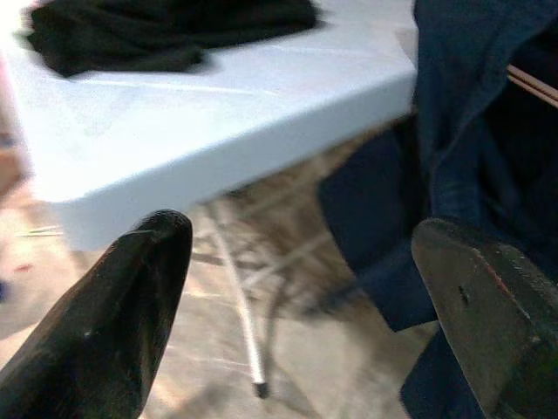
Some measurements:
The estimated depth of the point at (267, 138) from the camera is 27.6 centimeters.
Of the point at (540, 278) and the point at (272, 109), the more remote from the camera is the point at (272, 109).
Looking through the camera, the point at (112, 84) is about 30.0 centimeters away.
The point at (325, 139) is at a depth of 31.0 centimeters.
